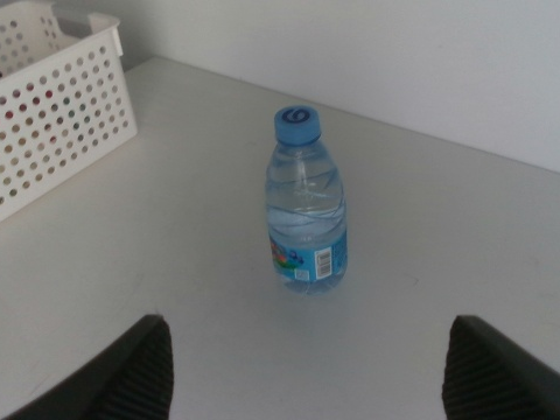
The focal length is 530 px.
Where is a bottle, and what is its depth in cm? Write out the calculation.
Location: (308, 202)
Opposite edges: (266, 198), (344, 194)
Size in the image = √((344 − 266)² + (198 − 194)²) = 78 px
Real size ≈ 6.0 cm
Distance from the camera = focal length × real size / size in the image = 530 × 6.0 / 78 = 40.8 cm
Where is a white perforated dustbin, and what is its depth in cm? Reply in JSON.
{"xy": [15, 106], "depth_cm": 51.4}
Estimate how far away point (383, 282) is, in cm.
47.0
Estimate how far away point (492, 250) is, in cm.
49.0
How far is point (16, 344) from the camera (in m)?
0.44
